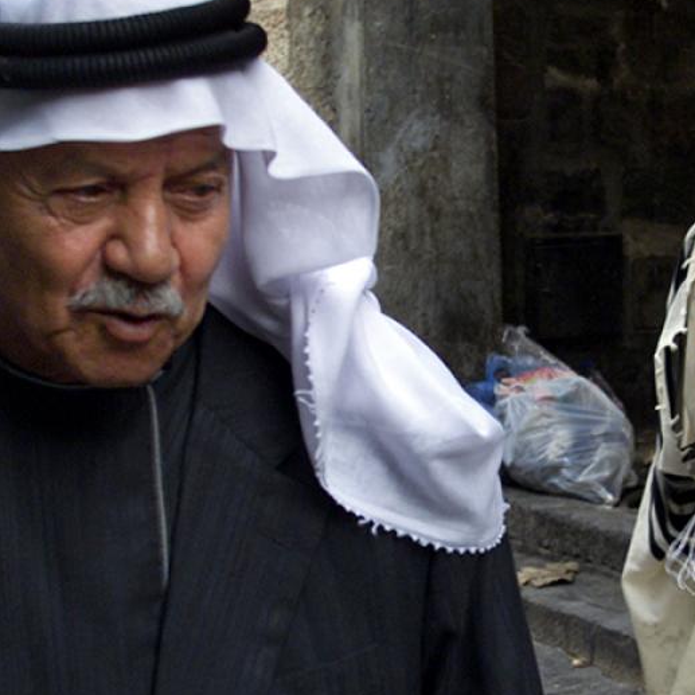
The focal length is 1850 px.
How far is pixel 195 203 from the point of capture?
1.59 metres

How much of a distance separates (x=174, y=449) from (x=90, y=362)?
0.14 metres

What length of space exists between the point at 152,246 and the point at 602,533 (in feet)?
15.5

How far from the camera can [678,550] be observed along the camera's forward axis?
3710 millimetres

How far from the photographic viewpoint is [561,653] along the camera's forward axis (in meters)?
5.69

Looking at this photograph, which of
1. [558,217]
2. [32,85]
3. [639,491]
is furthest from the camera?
[558,217]

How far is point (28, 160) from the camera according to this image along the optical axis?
61.7 inches

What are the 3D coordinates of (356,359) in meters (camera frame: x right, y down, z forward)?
(0.01, 0.01, 1.71)

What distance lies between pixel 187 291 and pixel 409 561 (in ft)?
1.11

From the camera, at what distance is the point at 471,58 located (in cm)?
744

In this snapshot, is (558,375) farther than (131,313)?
Yes

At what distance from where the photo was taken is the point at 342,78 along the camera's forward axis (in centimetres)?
747

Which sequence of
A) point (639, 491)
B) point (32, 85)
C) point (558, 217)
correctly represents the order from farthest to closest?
point (558, 217)
point (639, 491)
point (32, 85)

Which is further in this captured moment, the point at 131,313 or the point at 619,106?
the point at 619,106

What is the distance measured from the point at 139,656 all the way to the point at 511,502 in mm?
5119

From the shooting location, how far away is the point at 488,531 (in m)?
1.74

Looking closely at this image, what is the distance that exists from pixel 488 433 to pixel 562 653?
411 centimetres

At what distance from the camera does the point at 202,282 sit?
1.59 m

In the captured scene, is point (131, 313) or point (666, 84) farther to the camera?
point (666, 84)

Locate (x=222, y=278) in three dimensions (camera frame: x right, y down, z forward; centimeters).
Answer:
(-12, -7, 177)

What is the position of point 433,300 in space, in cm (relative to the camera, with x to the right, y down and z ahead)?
(34, -19, 737)

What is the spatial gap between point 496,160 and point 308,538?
604 cm

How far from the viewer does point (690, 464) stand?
3704 millimetres
